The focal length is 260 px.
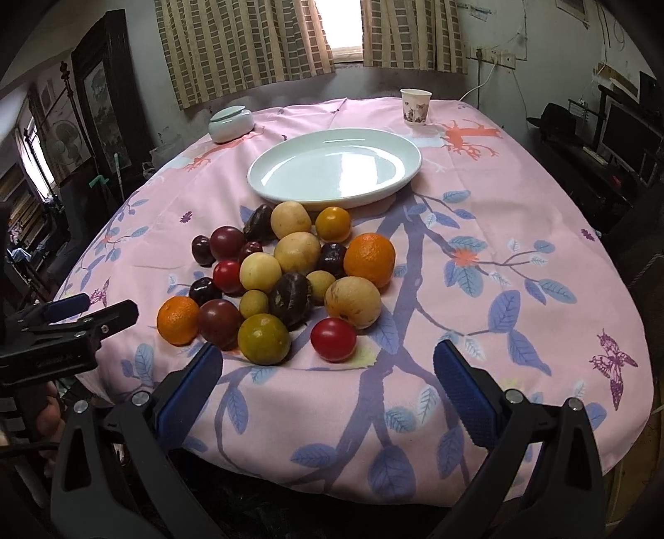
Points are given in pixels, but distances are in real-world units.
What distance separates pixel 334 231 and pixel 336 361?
0.412 ft

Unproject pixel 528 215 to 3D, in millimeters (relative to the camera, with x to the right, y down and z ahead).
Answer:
(249, -69, 241)

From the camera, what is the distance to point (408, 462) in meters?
0.111

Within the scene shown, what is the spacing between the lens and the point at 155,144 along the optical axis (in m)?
1.353

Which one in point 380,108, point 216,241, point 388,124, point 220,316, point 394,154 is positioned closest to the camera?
point 220,316

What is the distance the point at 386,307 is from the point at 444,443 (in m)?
0.119

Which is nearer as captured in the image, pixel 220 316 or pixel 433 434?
pixel 433 434

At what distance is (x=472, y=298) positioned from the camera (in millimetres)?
191

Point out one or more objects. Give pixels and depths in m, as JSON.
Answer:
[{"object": "red tomato", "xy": [333, 339], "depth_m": 0.166}]

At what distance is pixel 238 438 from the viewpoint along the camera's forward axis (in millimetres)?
129

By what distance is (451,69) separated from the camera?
748mm

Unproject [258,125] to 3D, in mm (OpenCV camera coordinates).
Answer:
(-205, -427, 642)

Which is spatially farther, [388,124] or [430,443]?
[388,124]

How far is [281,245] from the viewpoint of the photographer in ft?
0.766

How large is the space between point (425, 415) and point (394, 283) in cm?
12.1

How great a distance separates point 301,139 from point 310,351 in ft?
1.254

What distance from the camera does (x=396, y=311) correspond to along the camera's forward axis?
201 millimetres

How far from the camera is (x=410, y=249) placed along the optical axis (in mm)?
242
